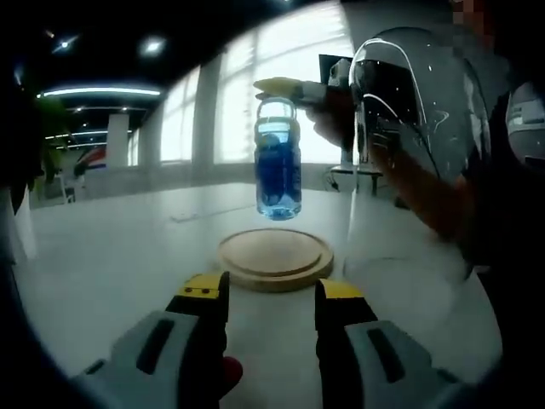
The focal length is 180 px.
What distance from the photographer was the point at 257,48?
60.51 inches

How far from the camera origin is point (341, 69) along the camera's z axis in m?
0.231

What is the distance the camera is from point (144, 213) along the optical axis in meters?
0.455

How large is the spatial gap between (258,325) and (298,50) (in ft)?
6.337

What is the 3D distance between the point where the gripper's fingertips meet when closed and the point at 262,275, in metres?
0.070

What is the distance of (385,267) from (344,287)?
6.64 inches

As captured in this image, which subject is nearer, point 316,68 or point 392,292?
point 392,292

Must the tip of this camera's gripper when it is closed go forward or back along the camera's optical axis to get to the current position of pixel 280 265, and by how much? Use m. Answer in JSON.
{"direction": "forward", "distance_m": 0.076}

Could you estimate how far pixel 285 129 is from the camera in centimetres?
22.8

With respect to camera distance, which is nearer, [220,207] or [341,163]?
[220,207]

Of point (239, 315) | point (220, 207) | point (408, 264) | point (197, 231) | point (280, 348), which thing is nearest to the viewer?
point (280, 348)

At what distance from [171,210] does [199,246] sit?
0.321 meters

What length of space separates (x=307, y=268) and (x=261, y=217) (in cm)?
28.7

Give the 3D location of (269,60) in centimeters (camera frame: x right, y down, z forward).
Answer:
(-7.6, -145.5, 148.4)

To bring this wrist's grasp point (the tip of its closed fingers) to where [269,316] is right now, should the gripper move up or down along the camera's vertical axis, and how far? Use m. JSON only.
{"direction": "down", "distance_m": 0.056}

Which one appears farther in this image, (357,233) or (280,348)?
(357,233)

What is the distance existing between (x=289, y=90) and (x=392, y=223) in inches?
15.79

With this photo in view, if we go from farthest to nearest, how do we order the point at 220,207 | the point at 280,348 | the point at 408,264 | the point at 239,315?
the point at 220,207, the point at 408,264, the point at 239,315, the point at 280,348

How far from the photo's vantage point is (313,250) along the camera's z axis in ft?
0.801

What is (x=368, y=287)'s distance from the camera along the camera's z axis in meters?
0.170

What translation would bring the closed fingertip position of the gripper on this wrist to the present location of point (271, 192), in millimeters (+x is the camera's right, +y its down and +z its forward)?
(-5, -59, 119)

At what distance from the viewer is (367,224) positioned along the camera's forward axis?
0.404 meters

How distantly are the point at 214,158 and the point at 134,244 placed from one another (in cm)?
204.5

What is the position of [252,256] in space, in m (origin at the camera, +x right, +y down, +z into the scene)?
(-0.031, 0.074, 0.219)

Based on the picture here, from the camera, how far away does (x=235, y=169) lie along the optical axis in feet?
6.360

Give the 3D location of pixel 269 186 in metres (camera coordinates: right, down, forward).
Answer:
(-0.010, -0.017, 0.242)

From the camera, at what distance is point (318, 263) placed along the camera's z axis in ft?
0.687
